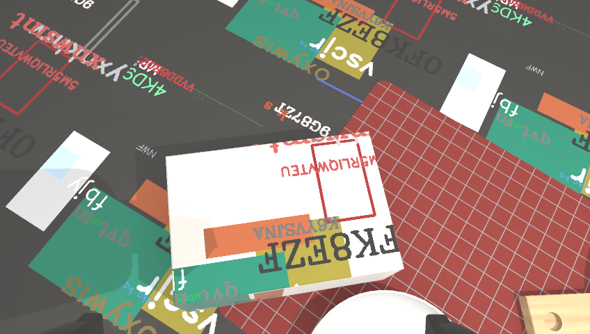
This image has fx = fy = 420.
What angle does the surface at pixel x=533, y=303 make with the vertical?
About 90°.
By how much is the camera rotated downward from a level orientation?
About 67°.
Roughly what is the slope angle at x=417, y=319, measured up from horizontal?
About 44°.
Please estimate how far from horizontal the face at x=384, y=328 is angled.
About 0°.
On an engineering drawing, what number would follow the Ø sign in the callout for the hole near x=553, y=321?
About 1.1 cm.
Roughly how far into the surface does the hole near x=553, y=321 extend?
About 0.4 cm.
